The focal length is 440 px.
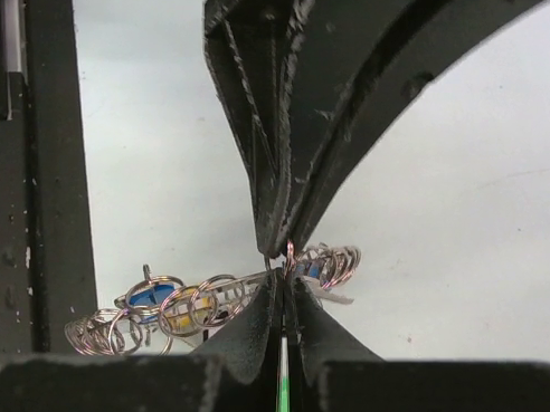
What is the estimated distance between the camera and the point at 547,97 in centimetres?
52.6

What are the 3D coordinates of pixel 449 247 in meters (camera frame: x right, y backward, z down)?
(0.170, -0.419, 0.040)

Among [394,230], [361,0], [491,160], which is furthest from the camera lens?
[491,160]

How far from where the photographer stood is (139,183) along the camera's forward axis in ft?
1.171

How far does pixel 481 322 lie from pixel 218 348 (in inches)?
15.35

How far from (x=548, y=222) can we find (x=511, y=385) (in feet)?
1.686

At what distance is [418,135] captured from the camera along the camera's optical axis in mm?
452

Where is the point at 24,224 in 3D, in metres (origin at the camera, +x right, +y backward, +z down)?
(-0.182, -0.320, 0.014)

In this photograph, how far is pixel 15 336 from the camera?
0.978 ft

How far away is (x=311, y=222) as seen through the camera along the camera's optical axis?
153mm

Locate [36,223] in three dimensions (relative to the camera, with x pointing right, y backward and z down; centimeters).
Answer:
(-17.9, -33.1, 1.4)

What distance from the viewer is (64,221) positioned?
1.103ft

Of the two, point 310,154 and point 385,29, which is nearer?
point 385,29

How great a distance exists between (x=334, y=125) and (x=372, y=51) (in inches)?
0.97

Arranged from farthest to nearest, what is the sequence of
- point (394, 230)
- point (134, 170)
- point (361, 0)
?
1. point (394, 230)
2. point (134, 170)
3. point (361, 0)

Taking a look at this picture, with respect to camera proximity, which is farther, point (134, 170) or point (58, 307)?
point (134, 170)

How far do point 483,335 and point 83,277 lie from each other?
353 millimetres

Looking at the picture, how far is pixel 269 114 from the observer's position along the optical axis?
0.469 feet

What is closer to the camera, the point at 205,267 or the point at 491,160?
the point at 205,267

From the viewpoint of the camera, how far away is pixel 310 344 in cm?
8.3

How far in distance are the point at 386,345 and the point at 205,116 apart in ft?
0.836

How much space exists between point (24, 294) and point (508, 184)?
0.464 metres

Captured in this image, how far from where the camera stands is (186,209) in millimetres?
360
